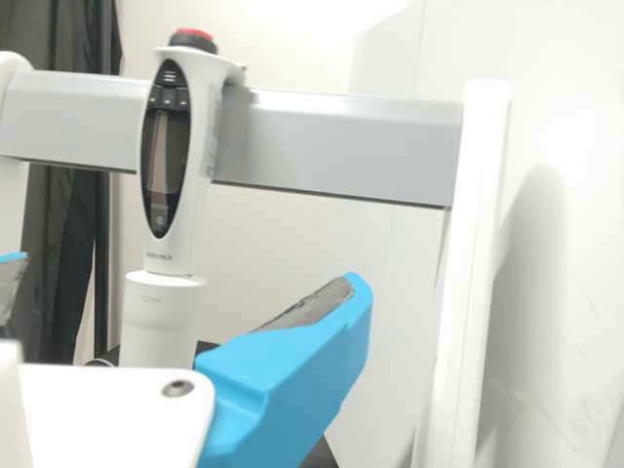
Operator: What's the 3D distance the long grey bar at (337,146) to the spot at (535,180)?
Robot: A straight line from the long grey bar at (337,146) to the spot at (535,180) would be 10.7 cm long.
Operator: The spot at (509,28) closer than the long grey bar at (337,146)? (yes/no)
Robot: No
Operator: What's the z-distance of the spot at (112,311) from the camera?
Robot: As far as I can tell, the spot at (112,311) is 116.5 cm from the camera.
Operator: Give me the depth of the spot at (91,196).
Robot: The spot at (91,196) lies at roughly 107.6 cm from the camera.
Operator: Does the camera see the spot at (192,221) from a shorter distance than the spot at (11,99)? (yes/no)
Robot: Yes
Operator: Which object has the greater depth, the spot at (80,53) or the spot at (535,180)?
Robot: Out of the spot at (80,53) and the spot at (535,180), the one further from the camera is the spot at (80,53).
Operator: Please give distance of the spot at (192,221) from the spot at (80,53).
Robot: distance from the spot at (192,221) to the spot at (80,53) is roughly 104.3 cm
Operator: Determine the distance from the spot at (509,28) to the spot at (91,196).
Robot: The 3D distance between the spot at (509,28) and the spot at (91,196) comes to 106.9 cm.
